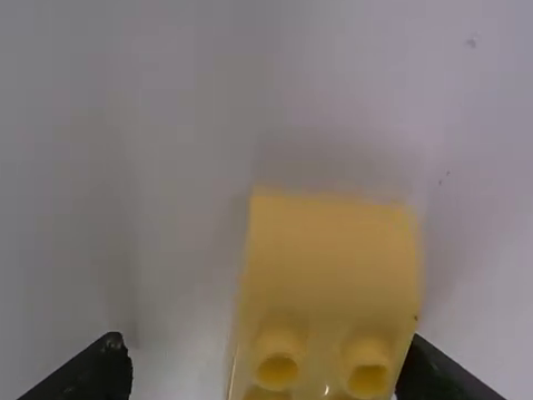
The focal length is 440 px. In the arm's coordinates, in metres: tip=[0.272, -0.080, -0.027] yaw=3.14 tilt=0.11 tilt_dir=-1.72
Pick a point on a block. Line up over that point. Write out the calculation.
Block: pixel (328, 302)
Where the gripper would land: (259, 357)
Gap right in the picture ≈ 0.011 m
Gap up in the picture ≈ 0.025 m
Picture right, in the arm's axes = (cos(yaw), sin(yaw)) = (cos(3.14), sin(3.14)) = (-1.000, 0.002)
Picture up, in the arm's axes = (-sin(yaw), cos(yaw)) = (-0.002, -1.000)
Move = gap right · picture right + gap up · picture up = 0.011 · (-1.000, 0.002) + 0.025 · (-0.002, -1.000) = (-0.011, -0.025) m
Target = tip + move = (0.272, -0.080) + (-0.011, -0.025) = (0.261, -0.105) m
Distance to move = √((-0.011)² + (-0.025)²) = 0.027 m
Lined up to begin with (within 0.02 m)? 0.027 ≥ 0.02, so no
